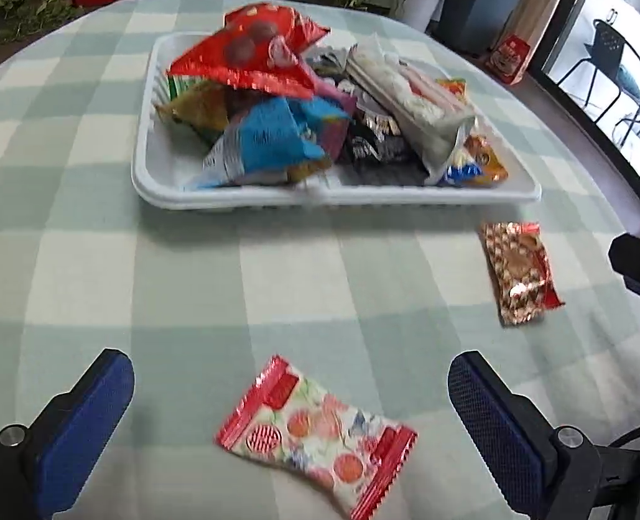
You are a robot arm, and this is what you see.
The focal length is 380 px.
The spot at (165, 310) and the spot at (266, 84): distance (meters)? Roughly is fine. 0.12 meters.
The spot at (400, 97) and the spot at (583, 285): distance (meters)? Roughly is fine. 0.20 meters.
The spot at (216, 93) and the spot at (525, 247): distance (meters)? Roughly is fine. 0.22 meters.
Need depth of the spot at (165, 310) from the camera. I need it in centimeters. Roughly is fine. 16 centimeters.
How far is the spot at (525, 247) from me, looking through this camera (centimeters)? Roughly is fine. 23 centimeters.
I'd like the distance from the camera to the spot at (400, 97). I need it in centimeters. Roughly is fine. 24 centimeters.
